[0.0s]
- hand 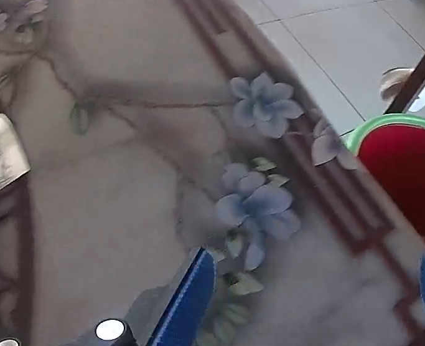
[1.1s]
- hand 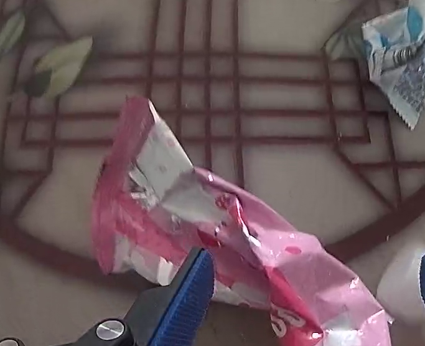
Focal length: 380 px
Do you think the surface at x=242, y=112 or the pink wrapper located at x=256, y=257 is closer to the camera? Should be the pink wrapper located at x=256, y=257.
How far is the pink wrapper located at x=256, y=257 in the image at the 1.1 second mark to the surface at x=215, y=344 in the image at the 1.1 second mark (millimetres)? Roughly 57 millimetres in a straight line.
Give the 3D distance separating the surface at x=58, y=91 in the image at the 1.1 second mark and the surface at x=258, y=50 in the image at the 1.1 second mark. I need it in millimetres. About 105 millimetres apart.
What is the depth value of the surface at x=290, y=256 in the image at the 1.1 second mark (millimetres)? The surface at x=290, y=256 in the image at the 1.1 second mark sits about 119 millimetres away.
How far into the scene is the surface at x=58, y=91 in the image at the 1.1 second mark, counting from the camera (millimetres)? Around 180 millimetres.
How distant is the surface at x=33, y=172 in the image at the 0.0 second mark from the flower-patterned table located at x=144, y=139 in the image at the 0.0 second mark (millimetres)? ~89 millimetres
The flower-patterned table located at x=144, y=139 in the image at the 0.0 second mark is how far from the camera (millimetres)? Its depth is about 282 millimetres.
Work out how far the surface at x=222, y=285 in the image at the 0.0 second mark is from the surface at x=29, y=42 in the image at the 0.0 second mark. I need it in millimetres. The distance is about 282 millimetres.
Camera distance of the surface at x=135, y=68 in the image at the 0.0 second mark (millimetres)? Approximately 315 millimetres.
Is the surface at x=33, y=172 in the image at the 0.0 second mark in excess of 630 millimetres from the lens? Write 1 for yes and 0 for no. 0
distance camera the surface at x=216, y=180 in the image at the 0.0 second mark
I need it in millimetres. Around 268 millimetres.
